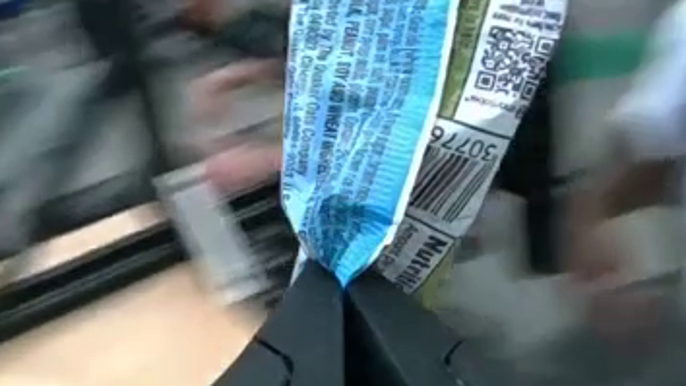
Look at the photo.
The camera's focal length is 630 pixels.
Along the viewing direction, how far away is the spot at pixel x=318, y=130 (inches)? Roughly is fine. 4 in.
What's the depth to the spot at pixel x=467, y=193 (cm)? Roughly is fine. 11 cm.
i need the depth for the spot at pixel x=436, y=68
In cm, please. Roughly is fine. 10 cm.
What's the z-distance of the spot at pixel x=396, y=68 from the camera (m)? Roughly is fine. 0.10 m.
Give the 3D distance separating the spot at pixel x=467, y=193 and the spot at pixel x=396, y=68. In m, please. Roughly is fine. 0.02 m.
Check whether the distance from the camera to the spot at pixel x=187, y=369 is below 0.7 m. Yes.
